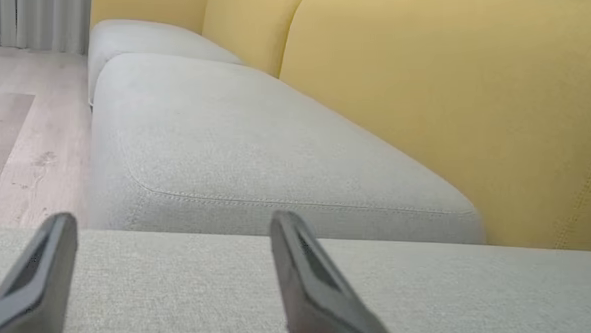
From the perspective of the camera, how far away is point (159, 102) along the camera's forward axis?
914 millimetres

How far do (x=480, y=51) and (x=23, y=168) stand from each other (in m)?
1.19

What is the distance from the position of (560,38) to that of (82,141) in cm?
141.5

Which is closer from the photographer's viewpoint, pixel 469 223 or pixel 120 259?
pixel 120 259

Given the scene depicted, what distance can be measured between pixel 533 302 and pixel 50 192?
1154 millimetres

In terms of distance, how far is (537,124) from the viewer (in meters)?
0.83

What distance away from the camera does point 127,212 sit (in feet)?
1.96

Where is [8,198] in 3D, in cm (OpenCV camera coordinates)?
(-73.4, 8.0, 113.2)

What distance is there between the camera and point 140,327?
0.912ft

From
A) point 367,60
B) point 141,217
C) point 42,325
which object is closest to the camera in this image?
point 42,325

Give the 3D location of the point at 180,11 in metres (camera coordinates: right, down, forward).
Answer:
(-0.642, -0.883, 2.731)

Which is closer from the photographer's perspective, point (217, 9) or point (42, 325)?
point (42, 325)

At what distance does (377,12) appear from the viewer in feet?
4.07

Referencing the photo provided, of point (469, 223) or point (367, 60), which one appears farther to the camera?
point (367, 60)

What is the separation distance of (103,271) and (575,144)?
0.69m

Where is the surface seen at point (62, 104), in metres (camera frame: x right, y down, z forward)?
(-1.037, -0.289, 2.048)

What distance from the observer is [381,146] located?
94.7 centimetres

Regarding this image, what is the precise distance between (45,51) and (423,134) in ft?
9.79

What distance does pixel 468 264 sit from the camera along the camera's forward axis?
0.49m

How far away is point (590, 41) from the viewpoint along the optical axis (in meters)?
0.78

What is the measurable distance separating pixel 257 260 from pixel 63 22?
3.46m

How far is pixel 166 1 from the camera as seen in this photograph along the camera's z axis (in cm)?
272.0

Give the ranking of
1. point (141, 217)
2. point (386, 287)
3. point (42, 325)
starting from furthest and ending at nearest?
point (141, 217)
point (386, 287)
point (42, 325)
